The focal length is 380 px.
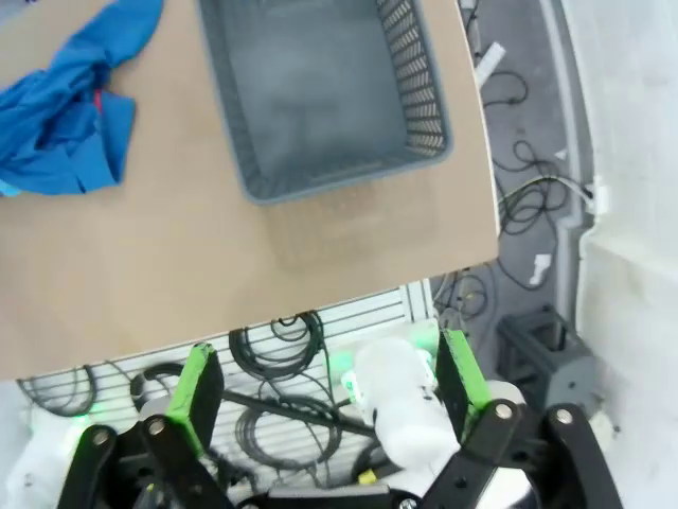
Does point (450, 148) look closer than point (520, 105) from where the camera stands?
Yes

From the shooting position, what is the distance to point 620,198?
1277 millimetres

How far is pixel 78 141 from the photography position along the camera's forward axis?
0.385 m

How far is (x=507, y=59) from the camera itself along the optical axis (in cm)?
130.7

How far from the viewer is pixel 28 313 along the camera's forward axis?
1.615 feet

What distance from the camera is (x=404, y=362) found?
67.5 centimetres

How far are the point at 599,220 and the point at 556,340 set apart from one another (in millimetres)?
624

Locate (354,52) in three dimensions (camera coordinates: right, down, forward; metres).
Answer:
(0.020, -0.270, 0.444)

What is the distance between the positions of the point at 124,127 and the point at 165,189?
102mm

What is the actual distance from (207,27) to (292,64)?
138mm

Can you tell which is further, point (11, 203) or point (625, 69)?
point (625, 69)

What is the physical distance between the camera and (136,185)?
1.516ft

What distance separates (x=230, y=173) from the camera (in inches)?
18.71

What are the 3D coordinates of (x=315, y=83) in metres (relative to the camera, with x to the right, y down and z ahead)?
(-0.030, -0.227, 0.451)

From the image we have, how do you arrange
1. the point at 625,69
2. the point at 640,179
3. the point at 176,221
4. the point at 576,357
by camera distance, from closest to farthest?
the point at 176,221 → the point at 625,69 → the point at 640,179 → the point at 576,357

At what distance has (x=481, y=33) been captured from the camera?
1.265 metres

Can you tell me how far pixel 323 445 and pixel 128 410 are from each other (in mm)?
449

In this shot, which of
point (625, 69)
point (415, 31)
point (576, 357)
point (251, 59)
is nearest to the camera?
point (415, 31)

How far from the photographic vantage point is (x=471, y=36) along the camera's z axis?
1267mm

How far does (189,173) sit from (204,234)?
8.5cm

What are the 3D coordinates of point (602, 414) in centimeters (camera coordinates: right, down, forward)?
(128.2, 73.4, 145.9)

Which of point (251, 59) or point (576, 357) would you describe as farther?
point (576, 357)

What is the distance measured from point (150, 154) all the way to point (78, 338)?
0.325 metres
